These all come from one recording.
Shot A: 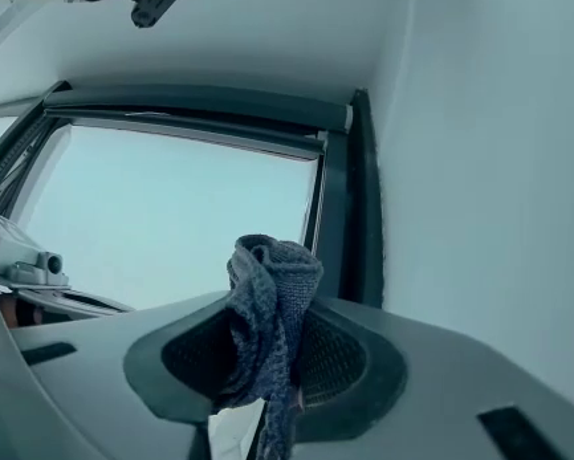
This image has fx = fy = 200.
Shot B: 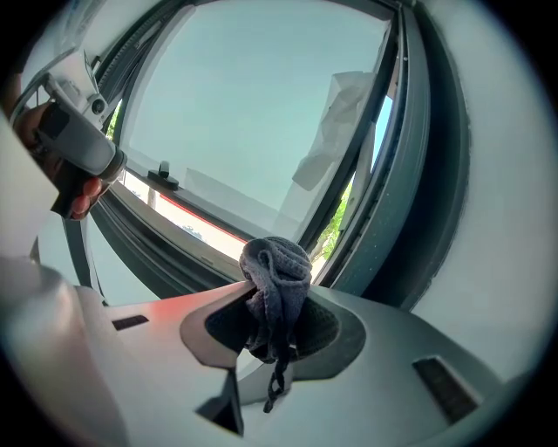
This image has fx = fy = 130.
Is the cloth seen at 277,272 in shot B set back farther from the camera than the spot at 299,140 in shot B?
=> no
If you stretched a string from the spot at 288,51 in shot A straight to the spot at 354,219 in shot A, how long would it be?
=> Roughly 31.2 cm.
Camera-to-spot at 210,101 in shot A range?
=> The spot at 210,101 in shot A sits about 27.7 cm away.
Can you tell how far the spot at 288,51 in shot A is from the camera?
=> Roughly 26.9 cm from the viewpoint.
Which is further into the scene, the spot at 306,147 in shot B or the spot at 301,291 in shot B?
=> It would be the spot at 306,147 in shot B.
